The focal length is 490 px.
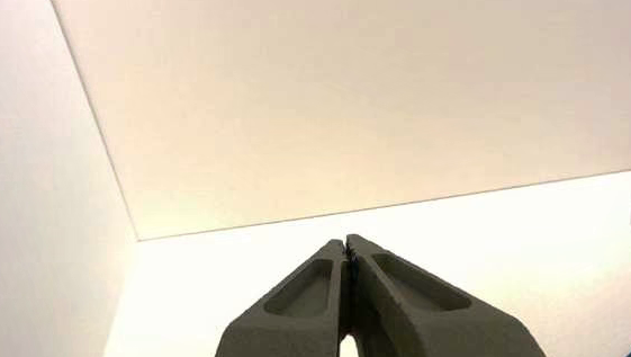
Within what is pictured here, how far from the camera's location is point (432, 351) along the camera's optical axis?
76mm

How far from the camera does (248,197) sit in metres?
0.727

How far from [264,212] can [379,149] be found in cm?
19.7

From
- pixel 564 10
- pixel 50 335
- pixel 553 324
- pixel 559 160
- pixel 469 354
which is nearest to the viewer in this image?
pixel 469 354

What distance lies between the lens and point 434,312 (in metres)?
0.089

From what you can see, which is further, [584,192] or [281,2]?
[584,192]

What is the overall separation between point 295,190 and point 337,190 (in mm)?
64

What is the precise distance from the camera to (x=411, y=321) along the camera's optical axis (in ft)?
0.277

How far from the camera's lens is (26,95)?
19.19 inches

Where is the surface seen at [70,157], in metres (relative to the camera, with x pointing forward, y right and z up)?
(0.564, -0.286, 0.025)

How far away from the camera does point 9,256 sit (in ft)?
1.406

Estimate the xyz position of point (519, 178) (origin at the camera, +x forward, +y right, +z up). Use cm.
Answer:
(75.3, 31.4, 0.0)

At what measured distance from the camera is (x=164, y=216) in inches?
28.86

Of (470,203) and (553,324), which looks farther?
(470,203)

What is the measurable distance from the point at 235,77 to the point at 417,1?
24.6cm

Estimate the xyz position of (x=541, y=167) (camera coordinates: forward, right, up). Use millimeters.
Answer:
(745, 345, 17)

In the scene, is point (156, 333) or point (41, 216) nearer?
point (41, 216)

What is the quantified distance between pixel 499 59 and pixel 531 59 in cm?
4.4

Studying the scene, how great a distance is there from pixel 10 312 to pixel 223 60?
36.1cm

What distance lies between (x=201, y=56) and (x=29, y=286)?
0.324 metres

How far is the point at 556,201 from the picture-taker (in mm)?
734

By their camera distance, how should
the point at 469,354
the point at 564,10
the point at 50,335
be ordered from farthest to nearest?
the point at 564,10, the point at 50,335, the point at 469,354

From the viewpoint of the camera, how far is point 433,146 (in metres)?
0.707
